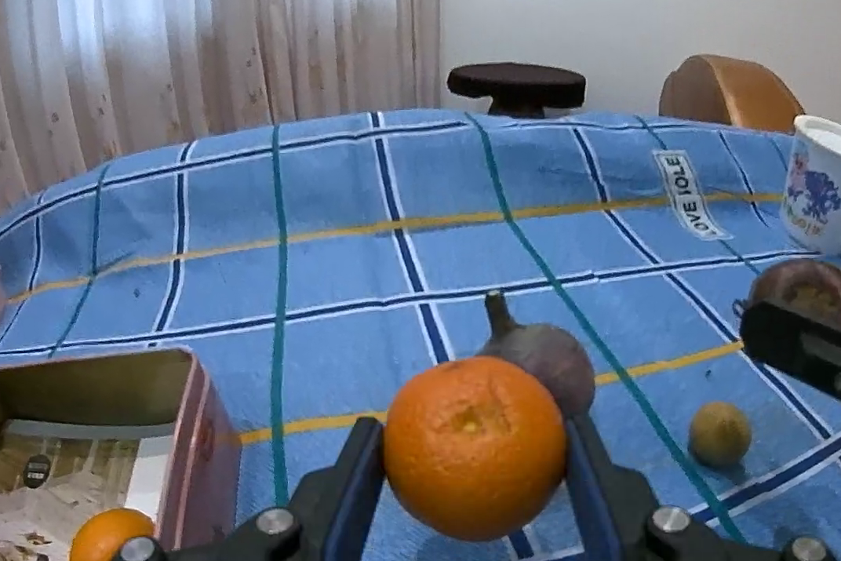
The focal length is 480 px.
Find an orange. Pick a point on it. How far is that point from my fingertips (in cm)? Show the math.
Where the fingertips would meet: pixel (472, 432), depth ≈ 13.1 cm
Orange: pixel (471, 438), depth ≈ 10.2 cm
Forward = object depth − fingertip depth = 10.2 − 13.1 = -2.9 cm
Right of the fingertips ≈ 0.0 cm
Down from the fingertips ≈ -0.6 cm
Distance = √(forward² + right² + down²) = √((-2.9)² + 0.0² + (-0.6)²) = 3.0 cm
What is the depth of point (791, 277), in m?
0.123
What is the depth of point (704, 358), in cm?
22.3
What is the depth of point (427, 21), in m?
2.043
